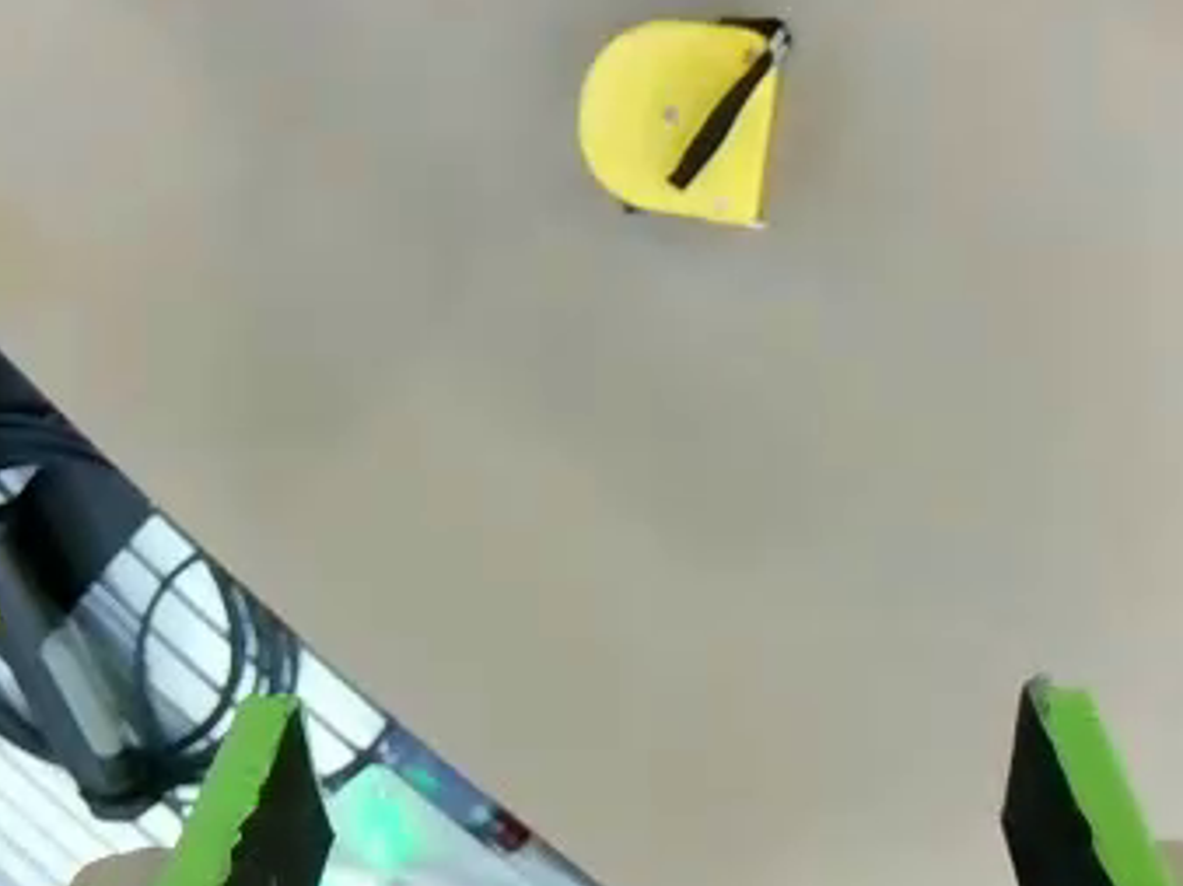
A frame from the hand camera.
Prompt: Exceeds 11 centimetres in width: the tape measure?
Response: No

Prompt: Work out how far the tape measure is from the camera's viewpoint. (Unit: centimeters)
Response: 37.4 centimetres

